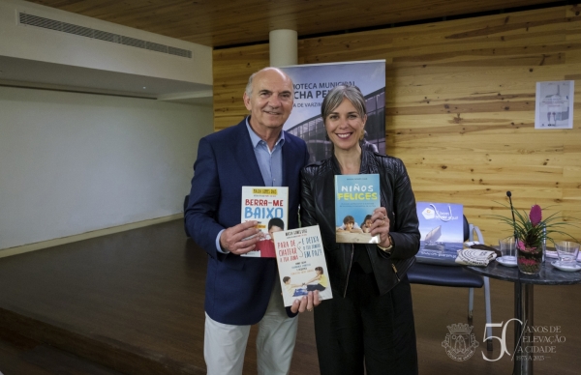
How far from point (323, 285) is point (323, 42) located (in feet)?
15.0

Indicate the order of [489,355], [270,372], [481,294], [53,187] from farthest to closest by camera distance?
[53,187] → [481,294] → [489,355] → [270,372]

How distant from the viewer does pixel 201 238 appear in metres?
1.52

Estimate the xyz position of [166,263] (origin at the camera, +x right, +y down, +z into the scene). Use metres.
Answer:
(-1.40, 0.85, 4.90)

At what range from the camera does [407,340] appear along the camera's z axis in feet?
5.09

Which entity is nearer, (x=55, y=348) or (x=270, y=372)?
(x=270, y=372)

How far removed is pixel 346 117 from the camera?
4.82 feet

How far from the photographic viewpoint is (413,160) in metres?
5.05

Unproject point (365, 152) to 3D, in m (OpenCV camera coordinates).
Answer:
(0.27, -0.13, 1.57)

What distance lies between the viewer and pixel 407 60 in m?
4.96

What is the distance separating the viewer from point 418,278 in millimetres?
2695

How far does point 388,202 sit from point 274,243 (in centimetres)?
42

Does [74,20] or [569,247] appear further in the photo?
[74,20]

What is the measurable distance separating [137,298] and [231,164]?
266cm

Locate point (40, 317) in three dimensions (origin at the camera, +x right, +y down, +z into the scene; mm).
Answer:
(-1887, 982, 3287)

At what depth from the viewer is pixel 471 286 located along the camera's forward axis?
2637 mm

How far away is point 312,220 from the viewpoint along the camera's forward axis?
156 centimetres

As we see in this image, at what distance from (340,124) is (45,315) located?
9.91 ft

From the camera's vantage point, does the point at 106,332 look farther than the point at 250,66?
No

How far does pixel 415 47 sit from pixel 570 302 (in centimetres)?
299

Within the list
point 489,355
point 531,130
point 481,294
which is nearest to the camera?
point 489,355

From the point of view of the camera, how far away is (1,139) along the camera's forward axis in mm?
5273

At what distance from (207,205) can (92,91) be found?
5499 millimetres
